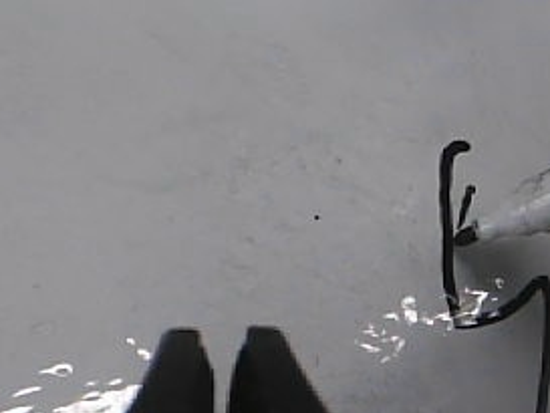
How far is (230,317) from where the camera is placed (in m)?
0.257

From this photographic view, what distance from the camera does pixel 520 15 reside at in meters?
0.316

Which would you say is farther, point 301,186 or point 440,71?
point 440,71

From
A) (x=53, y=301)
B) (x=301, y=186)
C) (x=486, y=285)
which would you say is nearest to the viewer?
(x=53, y=301)

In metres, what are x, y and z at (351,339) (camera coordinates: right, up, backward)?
(0.020, -0.035, -0.272)

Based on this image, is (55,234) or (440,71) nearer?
(55,234)

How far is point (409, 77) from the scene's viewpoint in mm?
293

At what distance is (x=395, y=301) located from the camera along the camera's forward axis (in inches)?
11.02

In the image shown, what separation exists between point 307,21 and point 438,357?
0.101 metres

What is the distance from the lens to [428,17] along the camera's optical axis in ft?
0.982

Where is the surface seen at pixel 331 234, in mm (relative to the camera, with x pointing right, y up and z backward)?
(15, -8, -274)

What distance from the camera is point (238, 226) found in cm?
26.2

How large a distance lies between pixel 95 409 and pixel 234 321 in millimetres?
42

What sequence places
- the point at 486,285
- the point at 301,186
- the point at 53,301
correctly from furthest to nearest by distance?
1. the point at 486,285
2. the point at 301,186
3. the point at 53,301

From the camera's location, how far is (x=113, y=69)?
0.251 m

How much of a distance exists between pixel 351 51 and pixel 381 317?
0.075 meters

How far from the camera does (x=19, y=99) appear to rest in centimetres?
23.9

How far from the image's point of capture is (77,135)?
9.63 inches

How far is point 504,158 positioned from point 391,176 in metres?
0.042

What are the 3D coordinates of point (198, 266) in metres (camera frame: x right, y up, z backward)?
(-0.020, -0.015, -0.255)

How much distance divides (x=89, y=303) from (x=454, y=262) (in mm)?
109

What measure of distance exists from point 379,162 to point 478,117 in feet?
0.130
